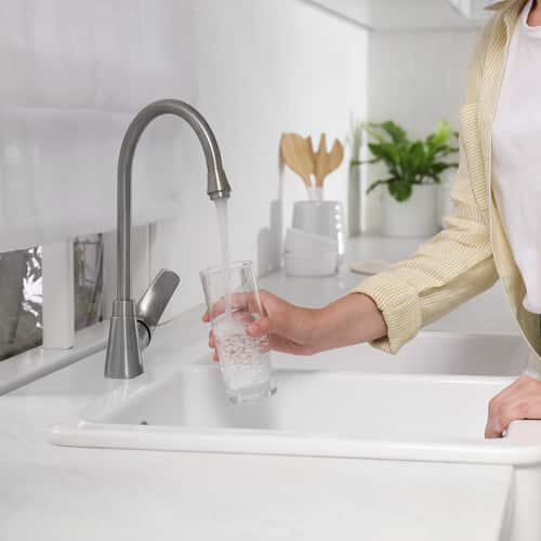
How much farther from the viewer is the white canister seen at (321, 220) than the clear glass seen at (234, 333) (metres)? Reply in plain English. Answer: The white canister seen at (321, 220) sits deeper in the scene than the clear glass seen at (234, 333), by 1.25 m.
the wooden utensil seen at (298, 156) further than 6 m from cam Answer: No
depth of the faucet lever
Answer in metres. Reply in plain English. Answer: The camera sees the faucet lever at a depth of 1.94 m.
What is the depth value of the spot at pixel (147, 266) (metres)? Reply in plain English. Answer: The depth of the spot at pixel (147, 266) is 2.27 m.
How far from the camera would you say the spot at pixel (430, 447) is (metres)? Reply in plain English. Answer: The distance between the camera and the spot at pixel (430, 447) comes out to 1.57 m.
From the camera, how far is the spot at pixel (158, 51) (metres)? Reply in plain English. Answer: The camera is separated from the spot at pixel (158, 51) by 2.10 m.
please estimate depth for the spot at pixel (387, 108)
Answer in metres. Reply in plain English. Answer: The depth at the spot at pixel (387, 108) is 4.05 m.
